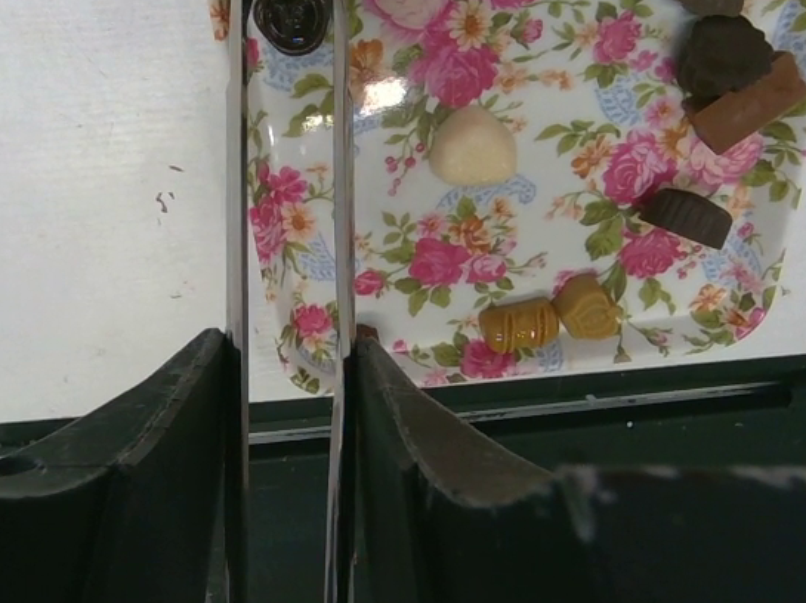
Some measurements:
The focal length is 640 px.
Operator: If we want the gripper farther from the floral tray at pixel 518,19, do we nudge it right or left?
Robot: left
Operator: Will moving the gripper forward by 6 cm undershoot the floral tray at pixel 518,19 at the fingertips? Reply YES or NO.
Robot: YES
